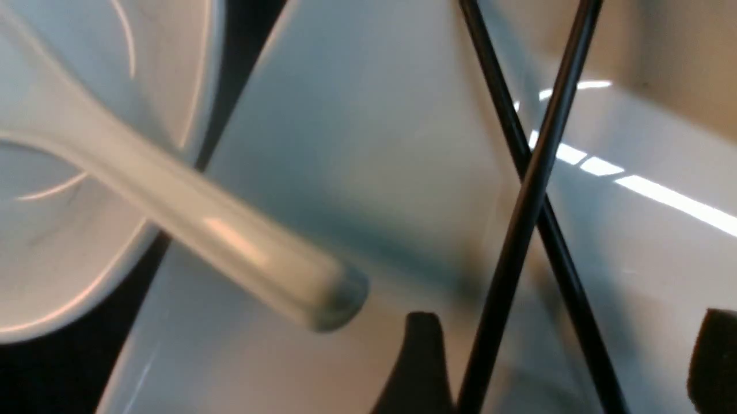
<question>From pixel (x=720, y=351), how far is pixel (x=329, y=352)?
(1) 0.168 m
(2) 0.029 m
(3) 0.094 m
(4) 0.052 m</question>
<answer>(3)</answer>
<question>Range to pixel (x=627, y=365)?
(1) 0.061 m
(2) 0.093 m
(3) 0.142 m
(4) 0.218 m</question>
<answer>(3)</answer>
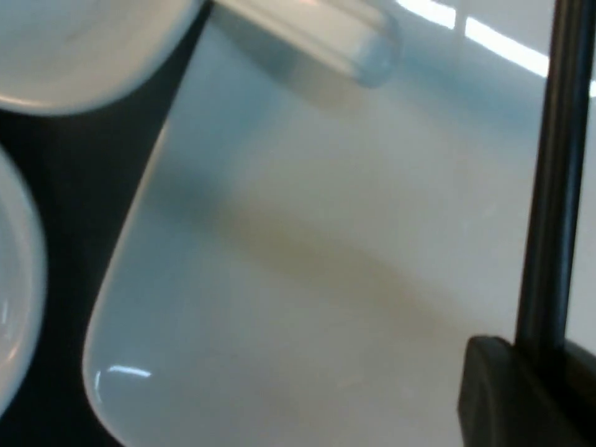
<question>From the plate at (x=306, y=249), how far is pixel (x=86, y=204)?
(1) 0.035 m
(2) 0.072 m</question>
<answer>(2)</answer>
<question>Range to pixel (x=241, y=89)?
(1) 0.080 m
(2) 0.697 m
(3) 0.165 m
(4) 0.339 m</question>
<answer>(3)</answer>
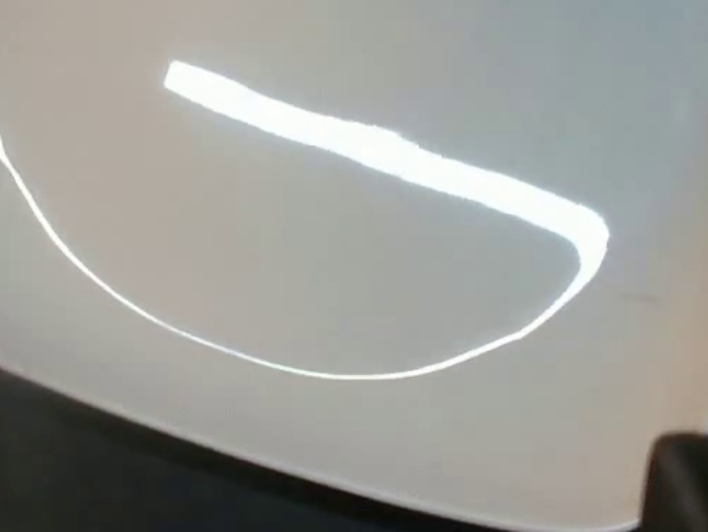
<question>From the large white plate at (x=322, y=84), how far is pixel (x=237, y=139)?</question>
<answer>0.027 m</answer>
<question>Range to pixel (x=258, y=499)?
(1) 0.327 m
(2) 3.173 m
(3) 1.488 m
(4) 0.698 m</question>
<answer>(1)</answer>
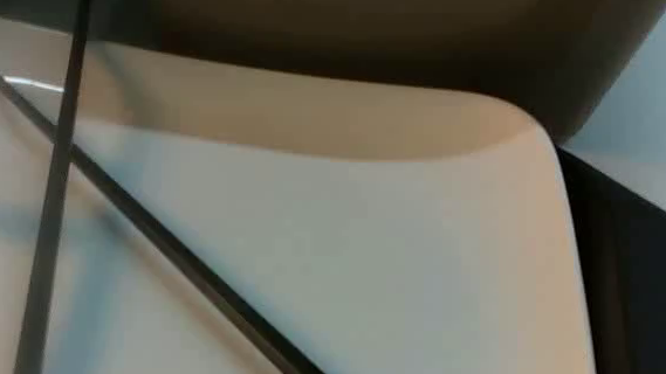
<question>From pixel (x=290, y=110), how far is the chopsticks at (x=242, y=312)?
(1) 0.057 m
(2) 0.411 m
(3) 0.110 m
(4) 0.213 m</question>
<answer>(3)</answer>
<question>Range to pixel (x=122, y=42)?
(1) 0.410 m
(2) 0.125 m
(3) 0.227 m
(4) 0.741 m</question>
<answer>(1)</answer>
